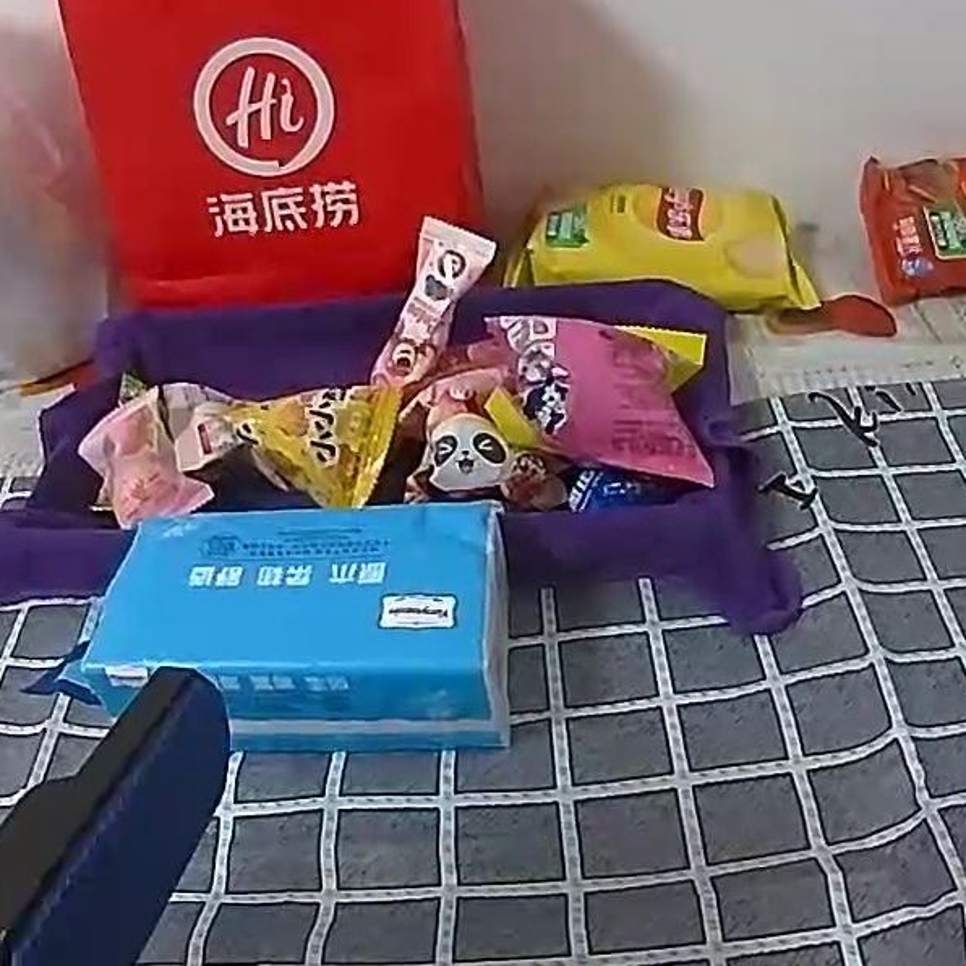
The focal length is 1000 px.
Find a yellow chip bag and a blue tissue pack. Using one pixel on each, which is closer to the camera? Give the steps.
Yellow chip bag: at (666, 237), depth: about 61.3 cm
Blue tissue pack: at (310, 626), depth: about 33.6 cm
Comparison: 33.6 < 61.3
Answer: blue tissue pack
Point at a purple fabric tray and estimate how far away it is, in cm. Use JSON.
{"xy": [261, 342], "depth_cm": 57.0}
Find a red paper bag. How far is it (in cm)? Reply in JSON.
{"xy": [273, 101], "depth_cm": 52.4}
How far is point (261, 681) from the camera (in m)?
0.327
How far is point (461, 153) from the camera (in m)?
0.547
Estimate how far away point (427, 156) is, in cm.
54.7
